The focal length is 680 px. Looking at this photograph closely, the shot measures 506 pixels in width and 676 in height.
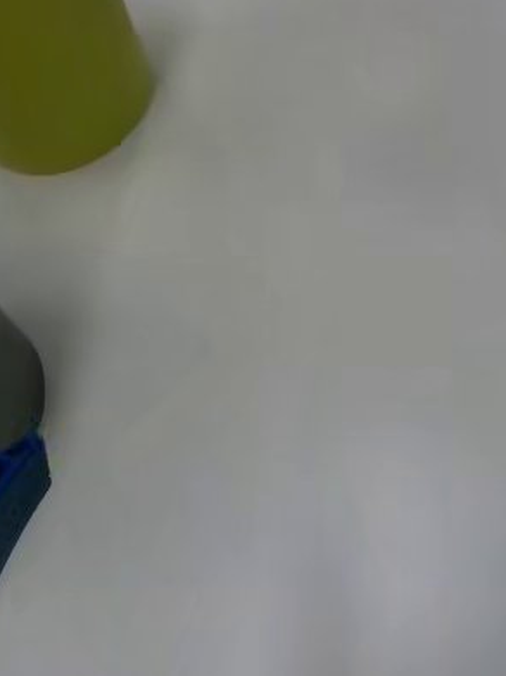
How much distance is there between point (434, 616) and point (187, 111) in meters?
0.403

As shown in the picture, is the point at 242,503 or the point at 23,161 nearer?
the point at 242,503

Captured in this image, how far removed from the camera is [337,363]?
41.7 cm

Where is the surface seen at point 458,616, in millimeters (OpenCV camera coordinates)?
(102, 137, 345)

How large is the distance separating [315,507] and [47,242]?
0.929 feet

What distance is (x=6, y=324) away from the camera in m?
0.442

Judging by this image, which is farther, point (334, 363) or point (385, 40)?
point (385, 40)

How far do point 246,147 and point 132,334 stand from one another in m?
0.167

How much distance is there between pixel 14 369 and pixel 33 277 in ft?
0.326

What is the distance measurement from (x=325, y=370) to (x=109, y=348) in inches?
5.79

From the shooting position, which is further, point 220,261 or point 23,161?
point 23,161

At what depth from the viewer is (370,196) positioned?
1.517ft

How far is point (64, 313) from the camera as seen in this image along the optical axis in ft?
1.592

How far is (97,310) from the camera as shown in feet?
1.573

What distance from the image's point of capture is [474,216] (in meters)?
0.435

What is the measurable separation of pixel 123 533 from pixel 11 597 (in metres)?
0.070

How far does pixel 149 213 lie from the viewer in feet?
1.658

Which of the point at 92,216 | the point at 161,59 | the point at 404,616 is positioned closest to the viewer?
the point at 404,616

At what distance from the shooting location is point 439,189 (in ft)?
1.478

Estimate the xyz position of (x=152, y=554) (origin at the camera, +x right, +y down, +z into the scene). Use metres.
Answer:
(-0.055, 0.119, 0.399)

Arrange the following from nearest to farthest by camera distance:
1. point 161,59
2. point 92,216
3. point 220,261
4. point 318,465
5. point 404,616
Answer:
point 404,616 < point 318,465 < point 220,261 < point 92,216 < point 161,59

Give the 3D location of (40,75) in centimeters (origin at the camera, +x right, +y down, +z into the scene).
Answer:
(-14.6, -18.1, 46.2)

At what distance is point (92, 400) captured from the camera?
17.74 inches
